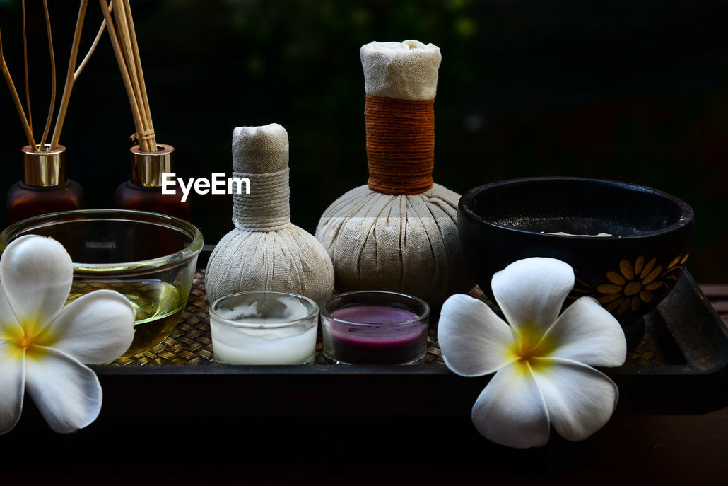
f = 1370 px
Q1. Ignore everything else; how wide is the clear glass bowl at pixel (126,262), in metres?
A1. About 0.097 metres, judging by the image.

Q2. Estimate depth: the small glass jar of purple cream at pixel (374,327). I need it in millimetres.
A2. Roughly 655 millimetres.

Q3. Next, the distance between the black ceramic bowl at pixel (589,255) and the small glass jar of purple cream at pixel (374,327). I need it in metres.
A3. Roughly 0.109 metres.

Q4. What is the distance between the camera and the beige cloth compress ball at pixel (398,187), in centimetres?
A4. It's 74.5 centimetres away.

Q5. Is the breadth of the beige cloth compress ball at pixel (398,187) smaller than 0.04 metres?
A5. No

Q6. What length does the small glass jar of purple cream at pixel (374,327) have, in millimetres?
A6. Looks like 51 millimetres.

